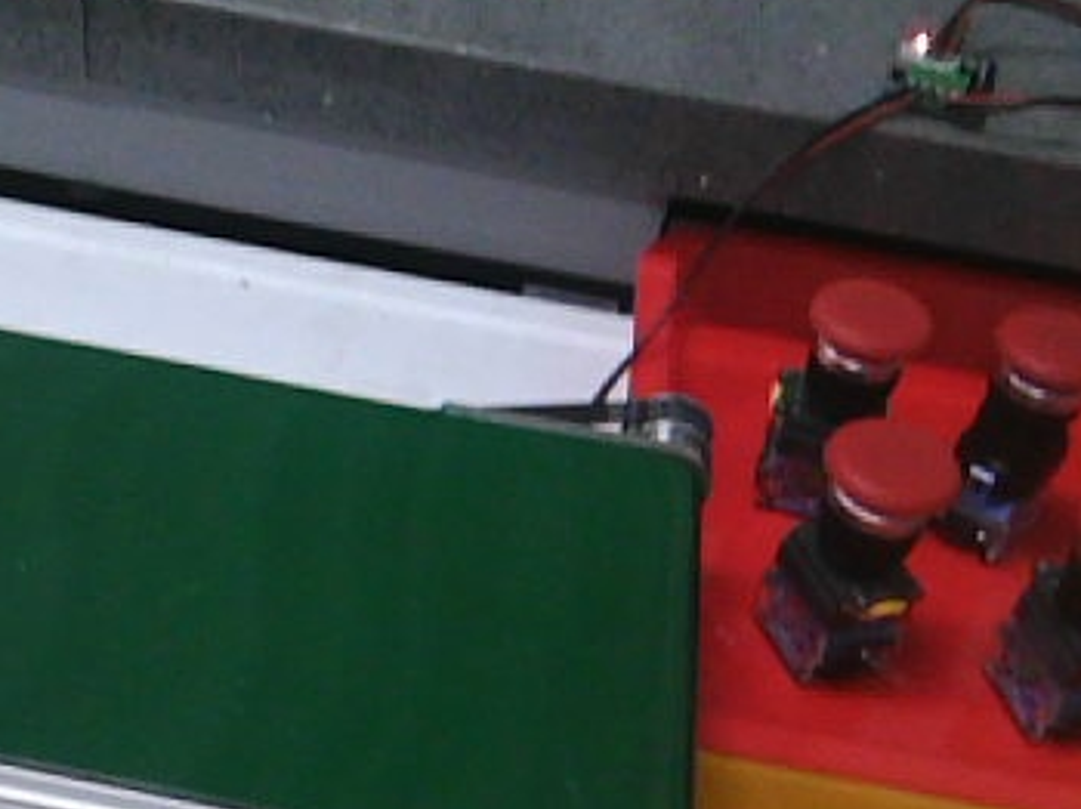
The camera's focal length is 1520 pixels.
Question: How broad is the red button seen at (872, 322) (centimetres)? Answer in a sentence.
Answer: The true width of the red button seen at (872, 322) is 4 centimetres.

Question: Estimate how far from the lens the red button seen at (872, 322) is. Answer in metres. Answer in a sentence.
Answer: From where the picture was taken, the red button seen at (872, 322) is about 0.47 metres away.

